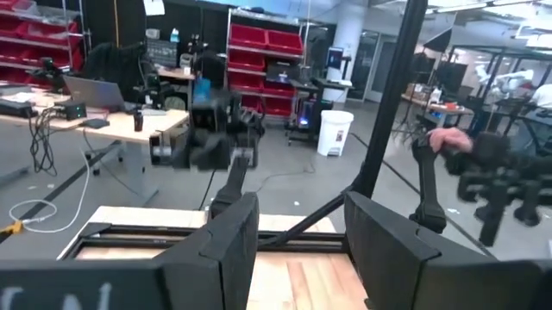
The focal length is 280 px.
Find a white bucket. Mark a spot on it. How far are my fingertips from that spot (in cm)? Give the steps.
Where the fingertips would meet: pixel (304, 206), depth ≈ 11.0 cm
White bucket: pixel (336, 119), depth ≈ 390.2 cm
Ahead = object depth - fingertip depth = 390.2 - 11.0 = 379.2 cm
Right of the fingertips ≈ 80.6 cm
Down from the fingertips ≈ -55.5 cm
Total distance = sqrt(ahead^2 + right^2 + down^2) = sqrt(379.2^2 + 80.6^2 + (-55.5)^2) = 391.6 cm
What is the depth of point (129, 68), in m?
2.669
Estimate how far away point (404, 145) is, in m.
4.996
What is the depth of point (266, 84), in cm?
466.7
